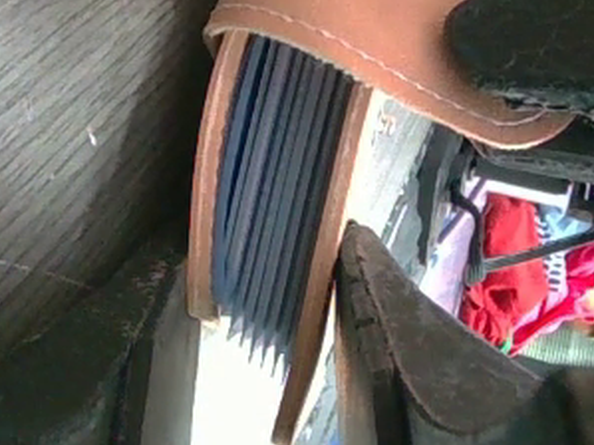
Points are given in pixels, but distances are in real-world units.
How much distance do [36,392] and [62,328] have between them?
0.80 inches

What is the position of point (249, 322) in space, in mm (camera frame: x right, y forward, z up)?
(-7, 133, -15)

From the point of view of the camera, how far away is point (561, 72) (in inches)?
4.03

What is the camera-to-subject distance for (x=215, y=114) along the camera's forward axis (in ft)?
0.406

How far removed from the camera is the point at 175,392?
0.377 ft

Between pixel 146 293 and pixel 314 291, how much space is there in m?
0.032

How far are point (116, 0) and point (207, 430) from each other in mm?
116

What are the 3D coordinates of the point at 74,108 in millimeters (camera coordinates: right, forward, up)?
(-29, 110, 15)

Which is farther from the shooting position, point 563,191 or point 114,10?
point 563,191

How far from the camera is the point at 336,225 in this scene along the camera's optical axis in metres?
0.126

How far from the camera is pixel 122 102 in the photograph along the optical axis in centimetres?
12.2

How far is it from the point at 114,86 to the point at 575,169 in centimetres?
6.7

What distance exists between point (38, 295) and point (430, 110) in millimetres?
57

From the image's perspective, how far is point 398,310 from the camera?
99mm

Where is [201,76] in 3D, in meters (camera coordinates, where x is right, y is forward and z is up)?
(-0.017, 0.146, 0.025)

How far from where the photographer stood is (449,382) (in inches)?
3.05

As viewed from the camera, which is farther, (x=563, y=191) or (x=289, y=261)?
(x=563, y=191)

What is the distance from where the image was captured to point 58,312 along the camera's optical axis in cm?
12.1

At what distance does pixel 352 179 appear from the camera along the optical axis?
0.408 ft

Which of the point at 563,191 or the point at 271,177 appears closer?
the point at 271,177

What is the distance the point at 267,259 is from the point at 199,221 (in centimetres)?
1.2
